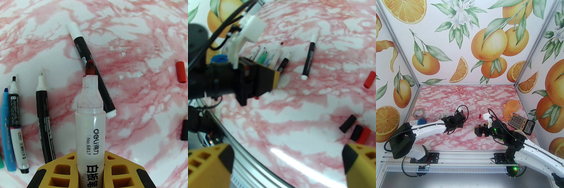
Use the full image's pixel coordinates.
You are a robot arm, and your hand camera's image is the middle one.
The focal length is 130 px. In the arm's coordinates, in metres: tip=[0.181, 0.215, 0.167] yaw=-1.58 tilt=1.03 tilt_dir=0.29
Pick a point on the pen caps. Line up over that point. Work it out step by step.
Pen caps: pixel (370, 79)
Where the gripper would land: (327, 152)
Gap right in the image ≈ 0.113 m
Gap up in the image ≈ 0.125 m
Image right, in the arm's axes = (cos(yaw), sin(yaw)) = (cos(-1.58), sin(-1.58)) = (-0.009, -1.000)
Image up, in the arm's axes = (-sin(yaw), cos(yaw)) = (1.000, -0.009)
Move = gap right × image right + gap up × image up = 0.113 × (-0.009, -1.000) + 0.125 × (1.000, -0.009) = (0.124, -0.114) m
Target = tip + move = (0.181, 0.215) + (0.124, -0.114) = (0.305, 0.101) m
Length of the move = √(0.124² + (-0.114)²) = 0.168 m
Lined up to begin with (within 0.02 m)? 0.168 ≥ 0.02, so no
